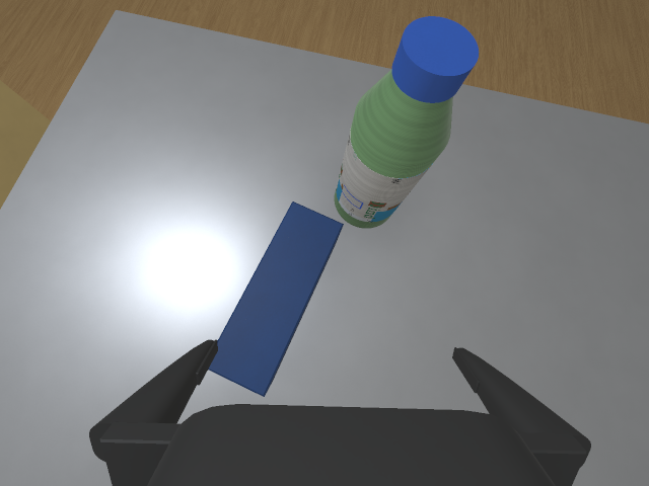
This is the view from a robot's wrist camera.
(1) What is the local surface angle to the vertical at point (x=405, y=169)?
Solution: 0°.
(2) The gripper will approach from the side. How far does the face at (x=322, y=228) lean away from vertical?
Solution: 90°.
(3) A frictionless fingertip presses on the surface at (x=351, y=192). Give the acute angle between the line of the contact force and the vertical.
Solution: 90°.
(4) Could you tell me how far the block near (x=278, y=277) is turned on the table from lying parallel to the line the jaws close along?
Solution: 68°.
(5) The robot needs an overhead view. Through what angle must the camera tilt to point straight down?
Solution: 17°.
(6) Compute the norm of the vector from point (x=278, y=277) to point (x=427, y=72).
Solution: 121 mm.
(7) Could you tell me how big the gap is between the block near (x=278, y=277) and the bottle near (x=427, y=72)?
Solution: 22 mm.
